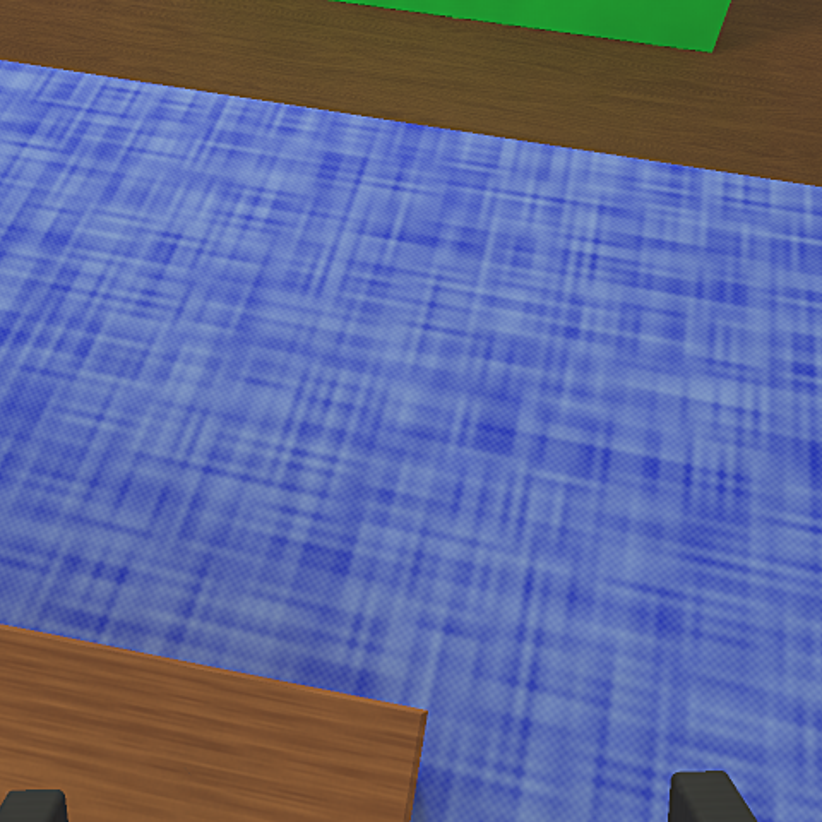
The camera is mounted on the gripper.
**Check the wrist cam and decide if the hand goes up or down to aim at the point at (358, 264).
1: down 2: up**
2

